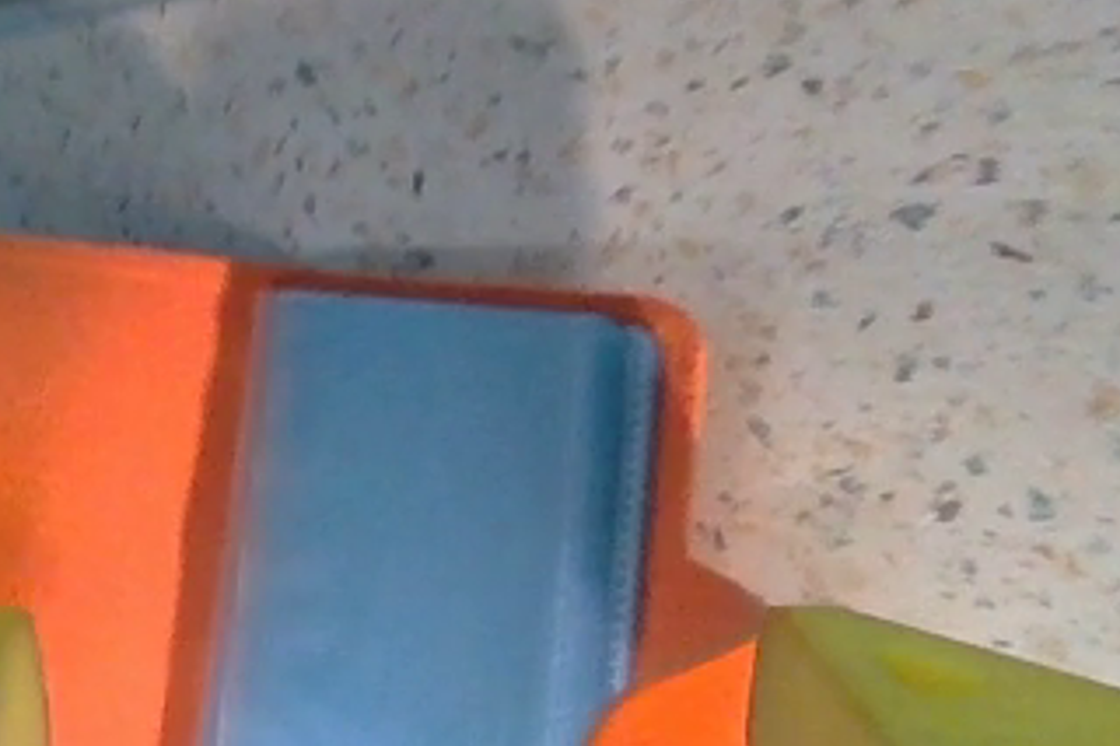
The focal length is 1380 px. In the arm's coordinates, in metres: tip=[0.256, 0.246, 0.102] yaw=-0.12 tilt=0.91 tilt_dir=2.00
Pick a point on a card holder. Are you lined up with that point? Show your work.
Card holder: pixel (407, 614)
Going straight down, the gripper lands at: (700, 640)
Error right in the image: about -0.045 m
Error up in the image: about 0.002 m
Image right, in the arm's axes = (cos(yaw), sin(yaw)) = (cos(-0.12), sin(-0.12)) = (0.993, -0.120)
Image up, in the arm's axes = (-sin(yaw), cos(yaw)) = (0.120, 0.993)
Move = error right * image right + error up * image up = -0.045 * (0.993, -0.120) + 0.002 * (0.120, 0.993) = (-0.044, 0.007) m
Target = tip + move = (0.256, 0.246) + (-0.044, 0.007) = (0.212, 0.253) m
Distance to move = sqrt((-0.044)^2 + 0.007^2) = 0.045 m
Lined up (within 0.02 m)? 0.045 >= 0.02, so no
